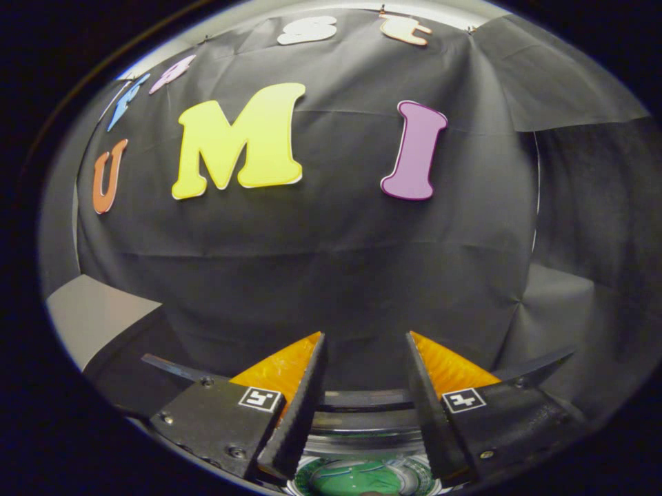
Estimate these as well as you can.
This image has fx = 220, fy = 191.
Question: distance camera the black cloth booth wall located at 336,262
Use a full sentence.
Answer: Judging by eye, the black cloth booth wall located at 336,262 is 53.4 centimetres from the camera.

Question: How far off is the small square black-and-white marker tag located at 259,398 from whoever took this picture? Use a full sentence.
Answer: In this image, the depth of the small square black-and-white marker tag located at 259,398 is roughly 6.5 centimetres.

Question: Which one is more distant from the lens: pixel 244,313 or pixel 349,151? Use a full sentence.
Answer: Checking pixel 244,313 against pixel 349,151, the farther from the camera turns out to be pixel 244,313.

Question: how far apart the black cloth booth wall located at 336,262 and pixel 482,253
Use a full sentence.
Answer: The Euclidean distance from the black cloth booth wall located at 336,262 to pixel 482,253 measures 37.1 centimetres.

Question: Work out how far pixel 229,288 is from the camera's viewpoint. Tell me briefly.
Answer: Pixel 229,288 sits 55.3 centimetres from the camera.

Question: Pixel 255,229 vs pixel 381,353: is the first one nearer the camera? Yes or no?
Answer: yes

